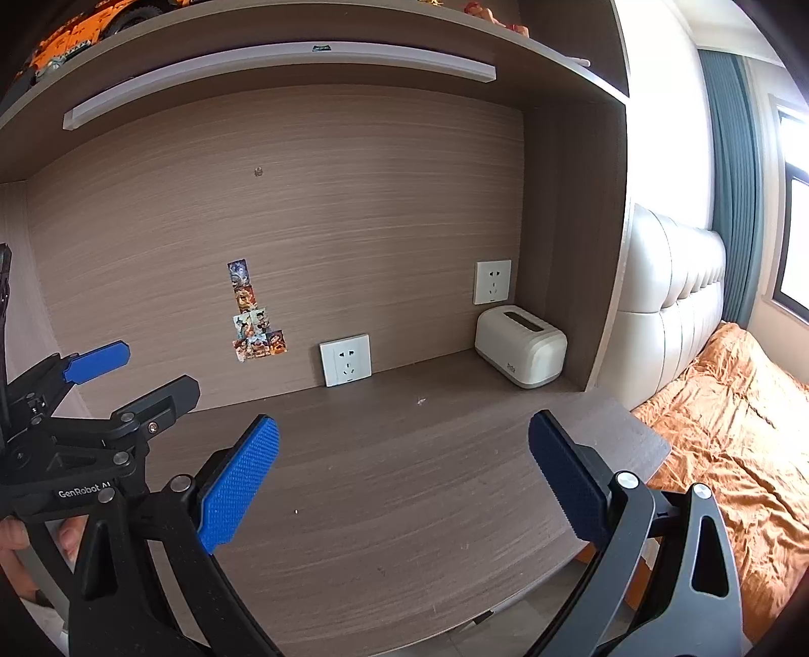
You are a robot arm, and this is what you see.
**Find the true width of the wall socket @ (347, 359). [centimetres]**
about 8.2 cm

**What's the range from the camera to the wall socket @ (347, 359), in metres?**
about 0.522 m

